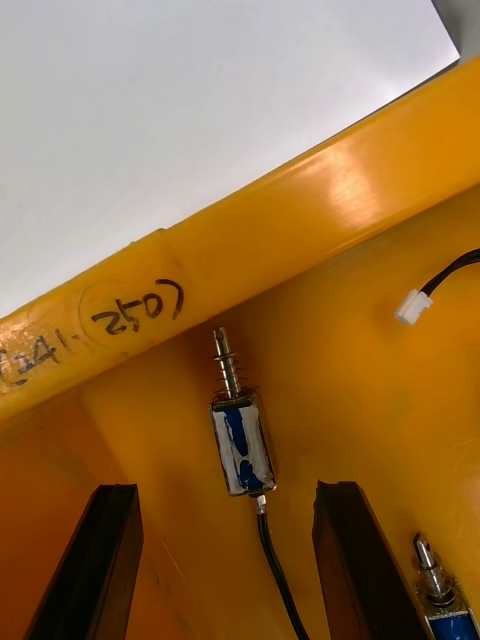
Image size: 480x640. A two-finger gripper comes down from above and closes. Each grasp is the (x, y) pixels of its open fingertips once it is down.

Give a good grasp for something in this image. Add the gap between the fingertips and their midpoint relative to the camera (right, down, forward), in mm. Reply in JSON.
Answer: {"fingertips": [[186, 424], [297, 403]], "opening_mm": 39, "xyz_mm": [3, 35, 132]}

